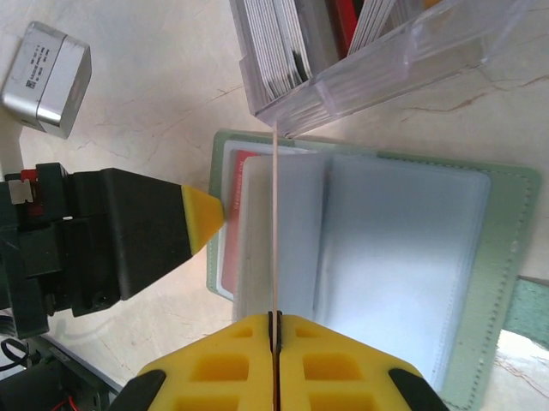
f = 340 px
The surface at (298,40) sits 10.5 centimetres from the camera.
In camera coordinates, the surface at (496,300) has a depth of 13.0 centimetres.
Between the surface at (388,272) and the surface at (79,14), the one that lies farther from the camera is the surface at (79,14).
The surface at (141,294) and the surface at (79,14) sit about 24.3 centimetres from each other.
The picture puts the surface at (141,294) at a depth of 28.1 centimetres.
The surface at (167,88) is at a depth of 22.8 centimetres.
